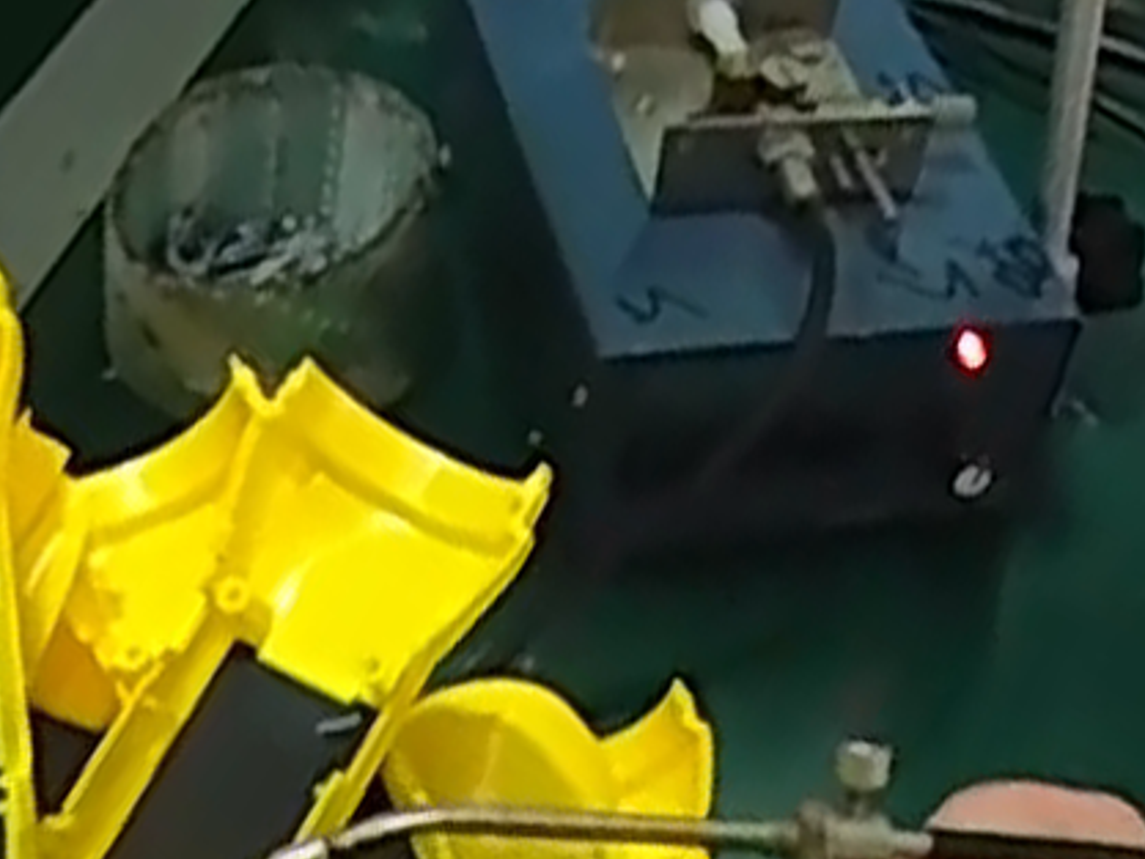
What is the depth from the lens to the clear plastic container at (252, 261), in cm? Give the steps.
Edges: (272, 63), (272, 383)
Physical size parallel to the image plane: about 7.8 cm
Size in the image = 383 - 63 = 320 px
Focal length: about 2190 px
Depth = focal length * physical size / size in the image = 2190 * 7.8 / 320 = 53.4 cm
